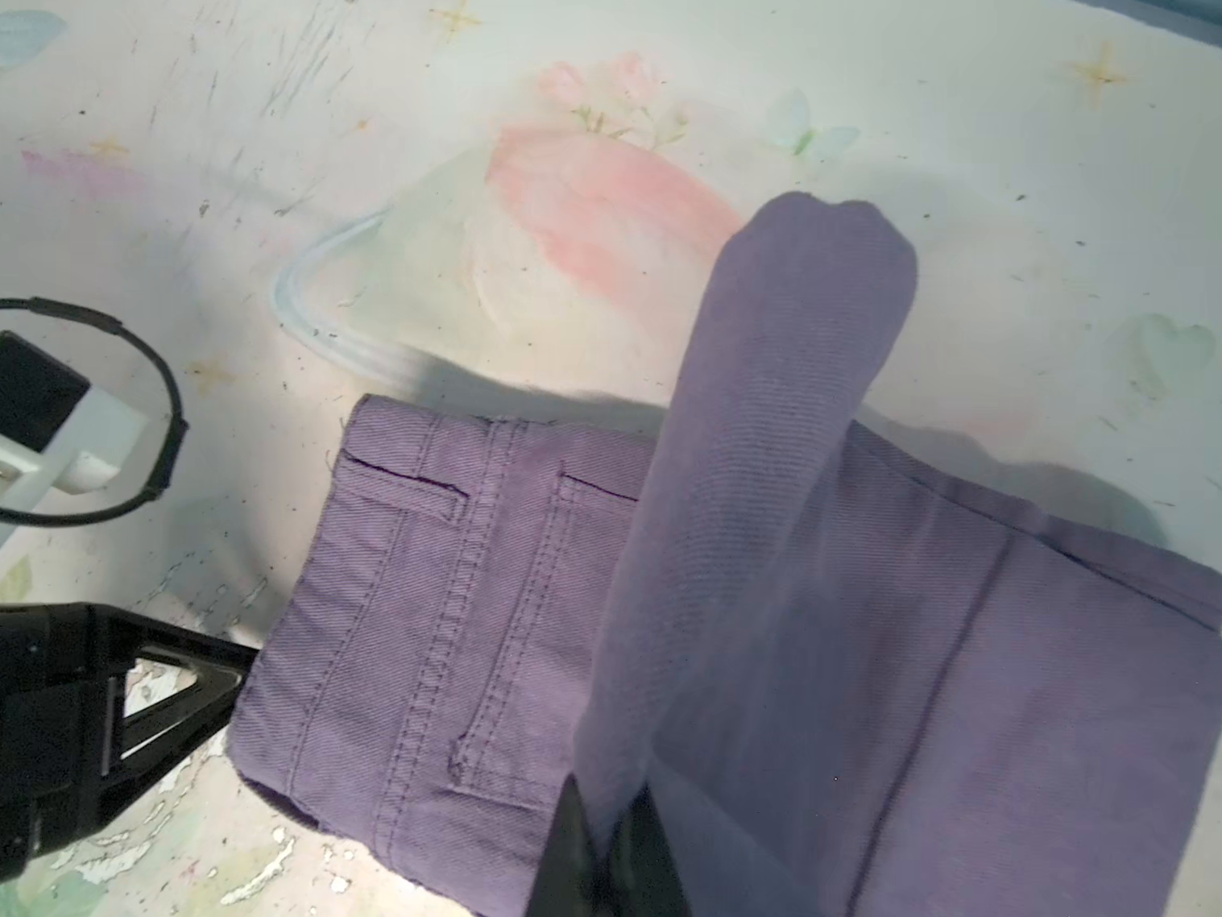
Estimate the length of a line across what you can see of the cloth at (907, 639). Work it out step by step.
Real size ≈ 35.5 cm
Edges: (342, 451), (1214, 742)
Size in the image = sqrt((1214 - 342)^2 + (742 - 451)^2) = 919 px
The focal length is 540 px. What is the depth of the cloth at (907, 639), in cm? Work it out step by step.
Distance from the camera = focal length * real size / size in the image = 540 * 35.5 / 919 = 20.9 cm
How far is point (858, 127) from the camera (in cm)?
27.6
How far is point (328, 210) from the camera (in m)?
0.28
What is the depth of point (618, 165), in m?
0.28
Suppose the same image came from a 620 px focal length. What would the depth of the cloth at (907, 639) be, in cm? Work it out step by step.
Distance from the camera = focal length * real size / size in the image = 620 * 35.5 / 919 = 23.9 cm
